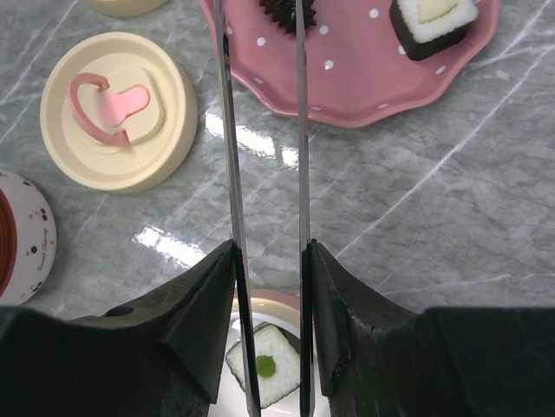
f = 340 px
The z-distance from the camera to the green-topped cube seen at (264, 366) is 21 centimetres.
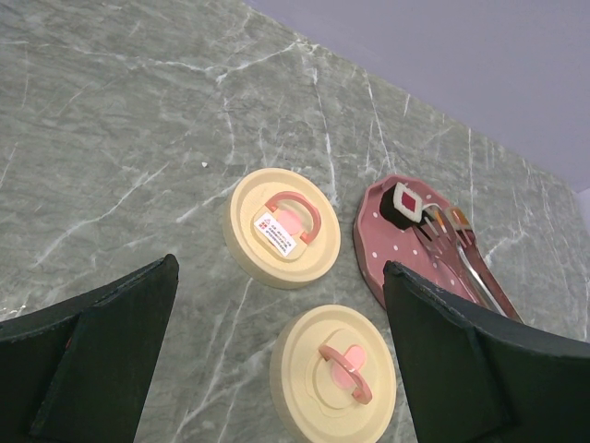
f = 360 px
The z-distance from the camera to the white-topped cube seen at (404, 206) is 41 centimetres.
